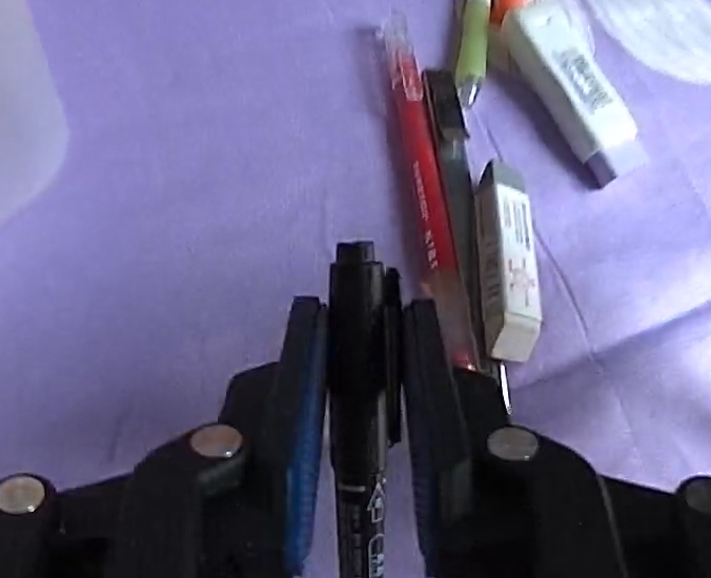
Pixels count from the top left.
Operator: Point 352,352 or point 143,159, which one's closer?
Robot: point 352,352
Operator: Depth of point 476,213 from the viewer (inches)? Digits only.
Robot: 8.0
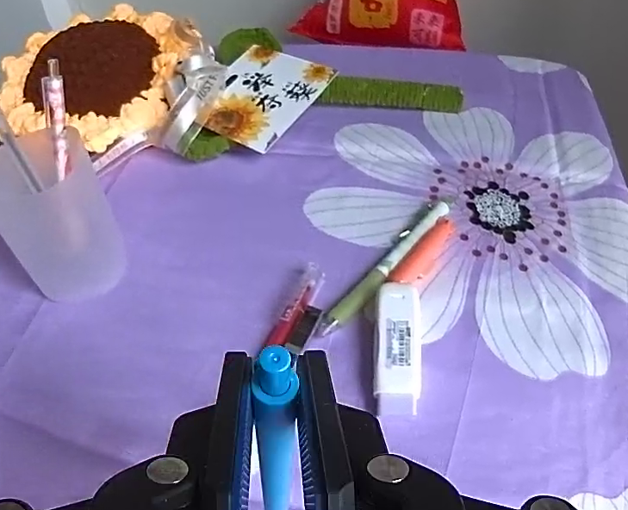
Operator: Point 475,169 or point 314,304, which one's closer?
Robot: point 314,304
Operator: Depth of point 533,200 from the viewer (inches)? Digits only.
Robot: 14.2
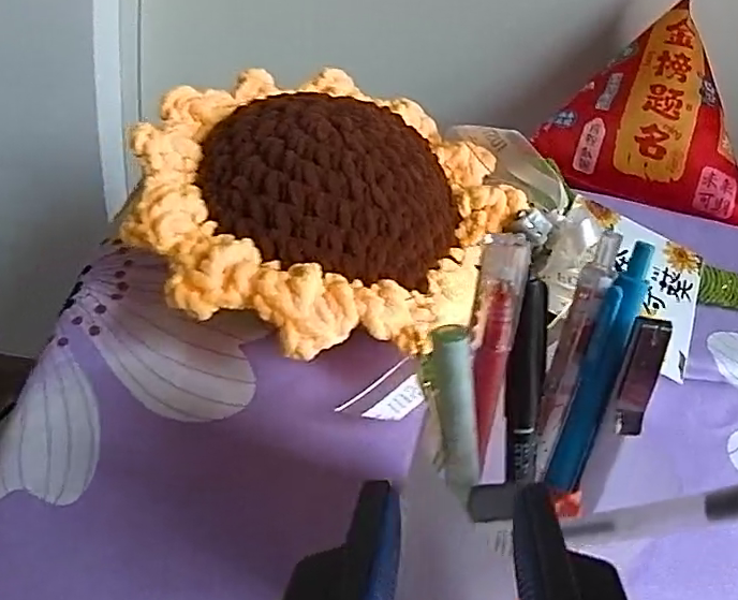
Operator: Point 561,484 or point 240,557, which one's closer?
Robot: point 561,484
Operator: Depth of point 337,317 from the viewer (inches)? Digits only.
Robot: 10.8
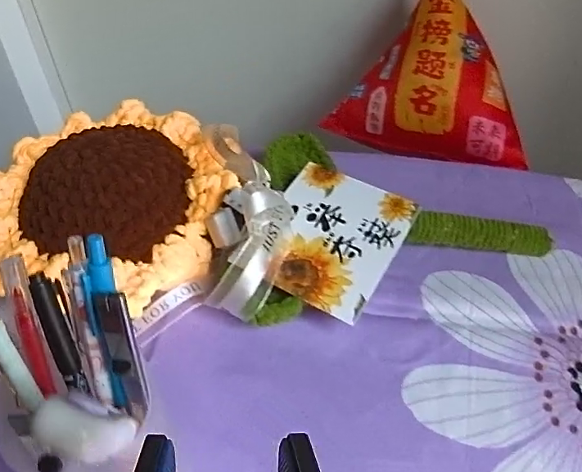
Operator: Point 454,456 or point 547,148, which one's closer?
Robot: point 454,456
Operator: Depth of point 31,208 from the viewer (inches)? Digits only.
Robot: 12.8
